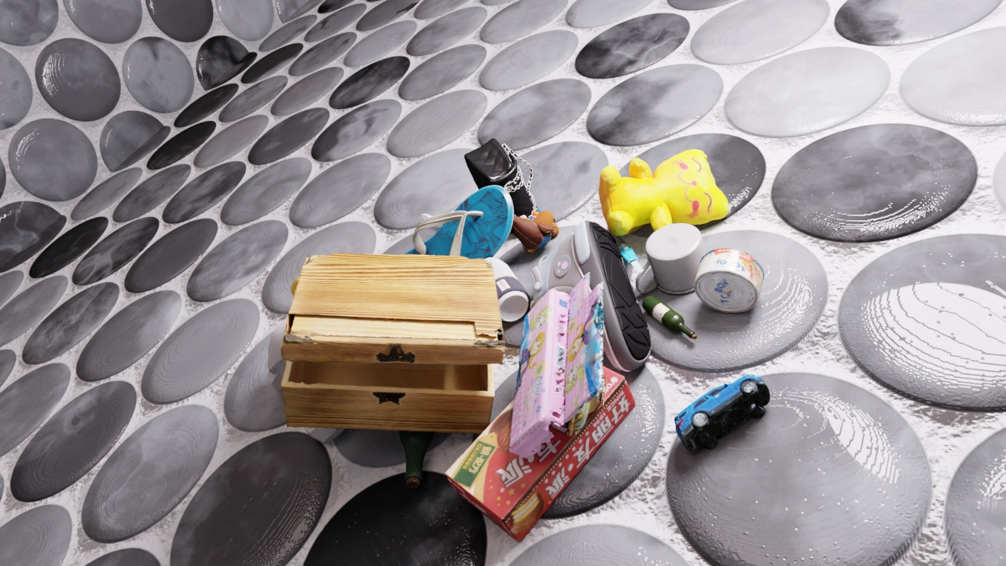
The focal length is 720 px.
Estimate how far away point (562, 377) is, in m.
0.869
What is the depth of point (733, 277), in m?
0.943
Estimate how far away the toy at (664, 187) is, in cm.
112.3
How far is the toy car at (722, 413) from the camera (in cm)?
84.7
